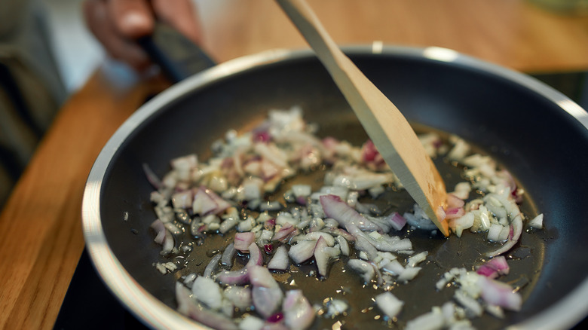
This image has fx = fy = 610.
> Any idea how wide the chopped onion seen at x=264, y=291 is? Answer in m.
0.013 metres wide.
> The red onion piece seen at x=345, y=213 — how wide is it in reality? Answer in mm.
Approximately 11 millimetres.
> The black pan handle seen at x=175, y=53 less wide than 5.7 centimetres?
yes
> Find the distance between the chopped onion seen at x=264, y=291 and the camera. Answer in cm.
Around 27.8 centimetres.
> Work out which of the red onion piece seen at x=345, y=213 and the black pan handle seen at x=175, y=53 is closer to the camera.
The red onion piece is closer.
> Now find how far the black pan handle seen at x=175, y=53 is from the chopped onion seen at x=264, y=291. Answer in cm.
Close to 18.3 centimetres.
